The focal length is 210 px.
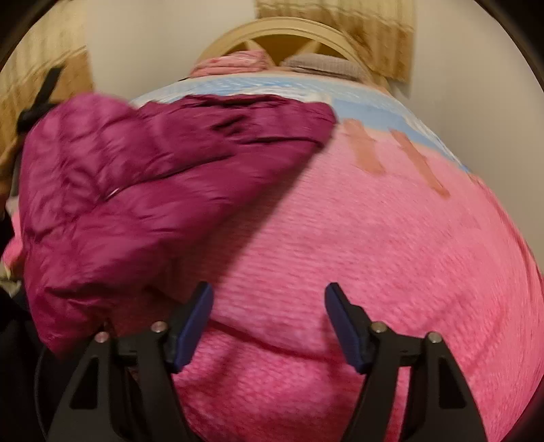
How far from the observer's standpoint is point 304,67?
1.146 metres

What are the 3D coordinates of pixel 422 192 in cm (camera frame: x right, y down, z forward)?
(20.0, -5.0, 20.7)

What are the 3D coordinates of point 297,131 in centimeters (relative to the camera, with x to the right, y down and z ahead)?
(4.5, -13.8, 26.2)

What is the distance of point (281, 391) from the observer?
0.087 meters

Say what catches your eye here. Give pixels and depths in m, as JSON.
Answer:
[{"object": "pink bedspread", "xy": [357, 238], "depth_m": 0.156}]

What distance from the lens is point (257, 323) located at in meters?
0.111

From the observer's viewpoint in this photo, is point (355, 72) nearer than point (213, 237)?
No

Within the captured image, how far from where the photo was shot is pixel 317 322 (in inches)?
4.33

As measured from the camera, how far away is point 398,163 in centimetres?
25.6

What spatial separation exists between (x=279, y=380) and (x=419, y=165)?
1.163 ft

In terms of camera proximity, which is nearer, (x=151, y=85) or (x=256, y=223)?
(x=256, y=223)

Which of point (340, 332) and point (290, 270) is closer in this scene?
point (340, 332)

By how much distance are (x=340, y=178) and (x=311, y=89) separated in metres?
0.651

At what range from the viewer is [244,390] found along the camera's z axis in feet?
0.286

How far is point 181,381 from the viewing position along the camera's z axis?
0.088 meters

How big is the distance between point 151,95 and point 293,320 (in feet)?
4.241

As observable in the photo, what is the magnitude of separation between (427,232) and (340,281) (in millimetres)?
121

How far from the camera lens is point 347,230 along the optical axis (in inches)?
6.37
